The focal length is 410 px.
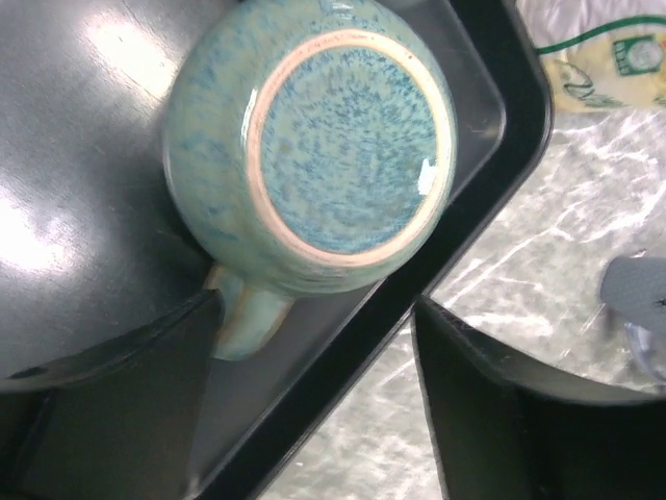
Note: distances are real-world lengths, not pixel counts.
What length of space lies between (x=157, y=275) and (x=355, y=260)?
0.115 meters

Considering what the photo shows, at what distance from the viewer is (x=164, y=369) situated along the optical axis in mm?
102

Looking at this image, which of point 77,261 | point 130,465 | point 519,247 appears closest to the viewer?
point 130,465

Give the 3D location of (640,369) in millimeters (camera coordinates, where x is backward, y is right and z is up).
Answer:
(-410, 314, -118)

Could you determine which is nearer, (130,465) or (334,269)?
(130,465)

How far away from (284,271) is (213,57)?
0.198 feet

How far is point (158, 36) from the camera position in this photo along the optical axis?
168mm

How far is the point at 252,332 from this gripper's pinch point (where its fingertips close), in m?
0.027

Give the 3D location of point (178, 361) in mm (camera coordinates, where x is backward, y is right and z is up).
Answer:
(-110, -42, -30)

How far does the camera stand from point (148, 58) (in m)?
0.168

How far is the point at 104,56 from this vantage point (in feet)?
0.530

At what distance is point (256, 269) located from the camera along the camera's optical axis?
0.125 meters

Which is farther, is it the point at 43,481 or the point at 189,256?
the point at 189,256

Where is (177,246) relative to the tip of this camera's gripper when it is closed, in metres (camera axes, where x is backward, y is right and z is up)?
(-0.042, -0.067, 0.021)

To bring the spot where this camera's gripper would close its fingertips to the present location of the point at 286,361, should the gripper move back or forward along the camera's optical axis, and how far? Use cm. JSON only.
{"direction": "forward", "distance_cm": 8.1}

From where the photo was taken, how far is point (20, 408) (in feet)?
0.181

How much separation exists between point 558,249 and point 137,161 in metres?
0.293

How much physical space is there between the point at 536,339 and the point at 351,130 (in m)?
0.285

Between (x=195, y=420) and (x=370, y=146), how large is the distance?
0.321 ft

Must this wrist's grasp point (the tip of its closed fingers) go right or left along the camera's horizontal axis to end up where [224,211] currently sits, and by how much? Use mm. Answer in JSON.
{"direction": "left", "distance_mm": 24}

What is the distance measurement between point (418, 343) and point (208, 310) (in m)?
0.072

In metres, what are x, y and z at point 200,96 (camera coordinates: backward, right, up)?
(-0.106, -0.034, 0.041)

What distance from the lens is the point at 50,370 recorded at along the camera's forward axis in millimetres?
78

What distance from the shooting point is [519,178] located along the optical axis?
0.794ft

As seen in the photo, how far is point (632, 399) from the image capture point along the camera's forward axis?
43 millimetres

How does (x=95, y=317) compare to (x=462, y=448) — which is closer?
(x=462, y=448)

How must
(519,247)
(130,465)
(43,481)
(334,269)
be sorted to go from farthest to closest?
(519,247) > (334,269) > (130,465) > (43,481)
